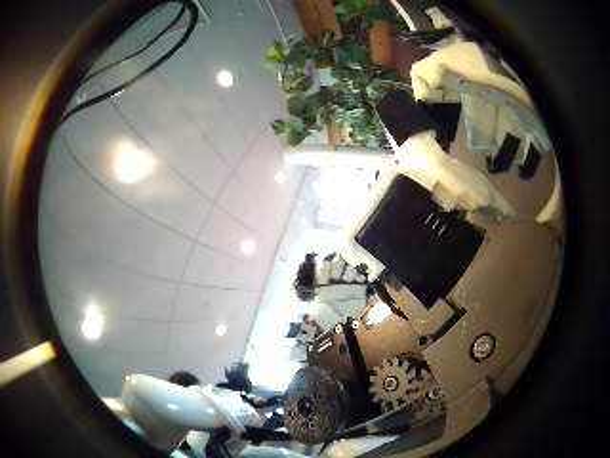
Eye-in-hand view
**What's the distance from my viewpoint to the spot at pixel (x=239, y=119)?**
179 cm

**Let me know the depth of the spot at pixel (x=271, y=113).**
241 cm

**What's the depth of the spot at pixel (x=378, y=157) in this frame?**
263 cm

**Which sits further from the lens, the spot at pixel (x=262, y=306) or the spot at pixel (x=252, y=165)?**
the spot at pixel (x=262, y=306)

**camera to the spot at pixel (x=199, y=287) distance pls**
158 cm

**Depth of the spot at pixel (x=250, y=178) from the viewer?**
228 cm

